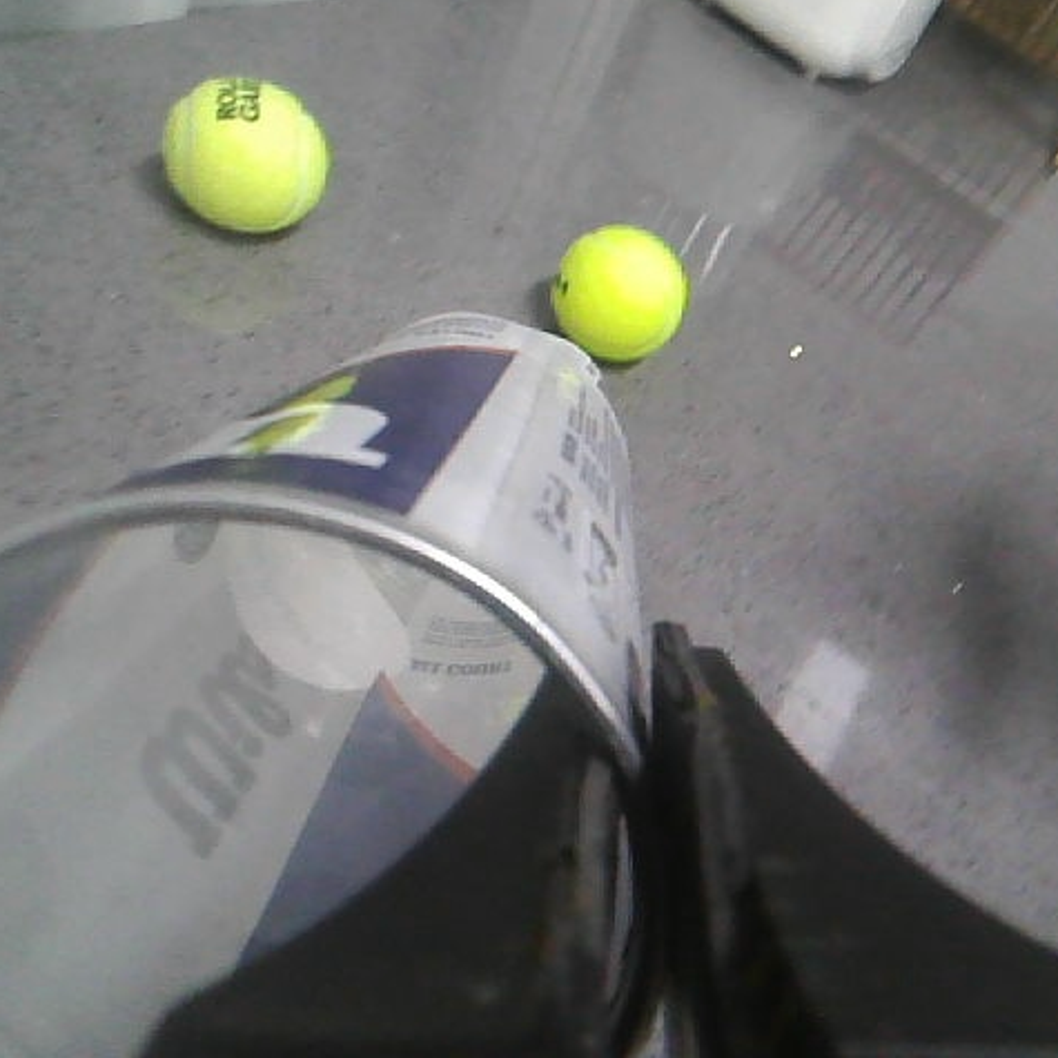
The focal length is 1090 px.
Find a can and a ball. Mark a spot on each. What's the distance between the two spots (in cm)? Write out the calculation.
Can: at (214, 696), depth ≈ 14.9 cm
Ball: at (243, 150), depth ≈ 46.5 cm
Offset in the image plane ≈ 19.8 cm
Depth offset = 46.5 − 14.9 = 31.6 cm
Straight-line distance = √(offset in the image plane² + depth offset²) = √(19.8² + 31.6²) = 37.3 cm
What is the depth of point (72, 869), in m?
0.127
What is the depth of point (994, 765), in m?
0.471
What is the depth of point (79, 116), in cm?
51.3
